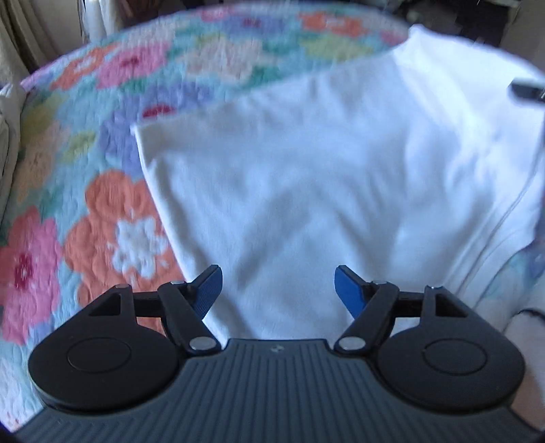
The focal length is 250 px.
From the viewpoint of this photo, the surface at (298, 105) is 0.281 m away.
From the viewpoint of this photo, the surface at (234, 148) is 0.240 m away.
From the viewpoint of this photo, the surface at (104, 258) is 0.188 m away.
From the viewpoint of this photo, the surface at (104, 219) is 0.206 m away.
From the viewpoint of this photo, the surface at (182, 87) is 0.300 m away.
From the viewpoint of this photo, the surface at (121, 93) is 0.295 m away.
